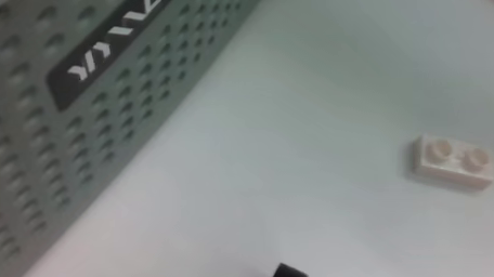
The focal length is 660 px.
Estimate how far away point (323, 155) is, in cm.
28.4
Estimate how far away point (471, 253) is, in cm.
27.1
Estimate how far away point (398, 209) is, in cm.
27.7
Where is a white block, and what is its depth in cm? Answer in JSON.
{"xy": [454, 160], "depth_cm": 28.2}
